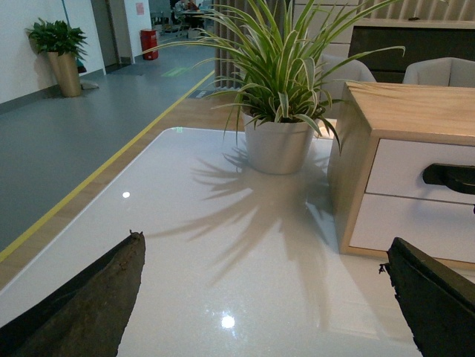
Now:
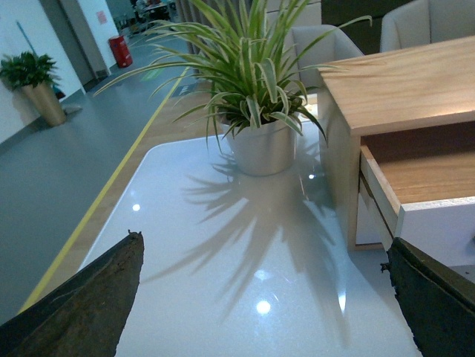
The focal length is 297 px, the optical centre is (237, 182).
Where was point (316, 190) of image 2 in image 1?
[319, 196]
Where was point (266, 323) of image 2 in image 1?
[251, 295]
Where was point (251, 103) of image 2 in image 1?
[282, 96]
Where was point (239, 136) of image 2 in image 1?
[259, 129]
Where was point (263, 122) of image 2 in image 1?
[285, 120]
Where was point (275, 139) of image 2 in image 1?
[292, 140]
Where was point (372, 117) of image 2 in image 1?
[393, 124]
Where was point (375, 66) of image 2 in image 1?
[399, 92]
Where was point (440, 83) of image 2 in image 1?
[456, 114]
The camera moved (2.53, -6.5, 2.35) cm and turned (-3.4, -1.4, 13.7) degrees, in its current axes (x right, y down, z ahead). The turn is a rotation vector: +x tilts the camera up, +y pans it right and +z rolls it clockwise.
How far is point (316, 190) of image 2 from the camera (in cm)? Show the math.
In image 1: (319, 196)
Lens distortion: small
With the camera's turn undone = (319, 196) rotated by (3.4, 1.4, -13.7) degrees = (326, 158)
Disparity in y = 158 - 190 = -32 px
Pixels from centre = 158 - 182 = -24 px
Depth = (focal length * move down - pixels from centre * move ahead) / disparity = (297 * (-6.5) - (-24) * 2.35) / (-32) = (-1930.5 - (-56.4)) / (-32) = -1874.1 / (-32) = 58.6 cm
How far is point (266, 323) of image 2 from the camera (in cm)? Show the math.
In image 1: (251, 295)
Lens distortion: small
With the camera's turn undone = (251, 295) rotated by (3.4, 1.4, -13.7) degrees = (282, 268)
Disparity in y = 268 - 323 = -55 px
Pixels from centre = 268 - 182 = 86 px
Depth = (focal length * move down - pixels from centre * move ahead) / disparity = (297 * (-6.5) - 86 * 2.35) / (-55) = (-1930.5 - 202.1) / (-55) = -2132.6 / (-55) = 38.8 cm
